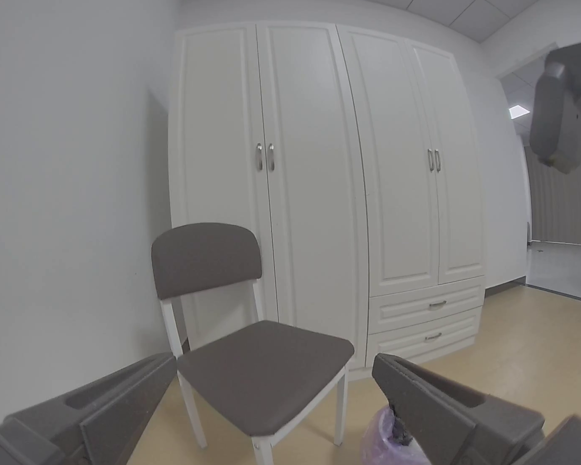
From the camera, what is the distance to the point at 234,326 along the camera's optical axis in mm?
830

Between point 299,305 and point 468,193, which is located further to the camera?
point 468,193

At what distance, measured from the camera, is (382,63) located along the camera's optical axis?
2.922 ft

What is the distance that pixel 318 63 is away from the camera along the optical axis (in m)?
0.851

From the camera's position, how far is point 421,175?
923 mm

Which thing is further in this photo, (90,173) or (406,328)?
(406,328)

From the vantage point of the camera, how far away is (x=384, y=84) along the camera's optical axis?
2.928 ft

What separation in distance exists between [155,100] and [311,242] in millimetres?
1220

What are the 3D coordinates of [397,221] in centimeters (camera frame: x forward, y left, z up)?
(91.2, -47.2, 5.2)

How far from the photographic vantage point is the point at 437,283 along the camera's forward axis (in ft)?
3.119

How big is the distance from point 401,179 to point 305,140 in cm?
45.5

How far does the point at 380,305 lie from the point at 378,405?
446 mm

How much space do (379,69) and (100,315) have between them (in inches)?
61.22

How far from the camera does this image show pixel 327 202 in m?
0.868

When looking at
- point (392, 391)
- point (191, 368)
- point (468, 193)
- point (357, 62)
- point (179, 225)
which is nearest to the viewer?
point (392, 391)

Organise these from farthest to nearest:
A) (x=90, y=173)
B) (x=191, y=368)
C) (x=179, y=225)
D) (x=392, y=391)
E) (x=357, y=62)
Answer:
(x=357, y=62)
(x=179, y=225)
(x=90, y=173)
(x=191, y=368)
(x=392, y=391)

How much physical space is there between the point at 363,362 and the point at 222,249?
0.835 metres

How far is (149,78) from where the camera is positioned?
946 mm

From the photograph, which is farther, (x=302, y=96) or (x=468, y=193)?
(x=468, y=193)

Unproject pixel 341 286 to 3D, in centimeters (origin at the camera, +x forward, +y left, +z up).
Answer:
(88.5, -21.7, -22.1)

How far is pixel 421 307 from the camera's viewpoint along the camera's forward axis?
0.940 meters

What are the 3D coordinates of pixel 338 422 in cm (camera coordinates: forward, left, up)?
(55.5, -17.0, -61.7)

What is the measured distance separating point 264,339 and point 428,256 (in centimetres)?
83.4
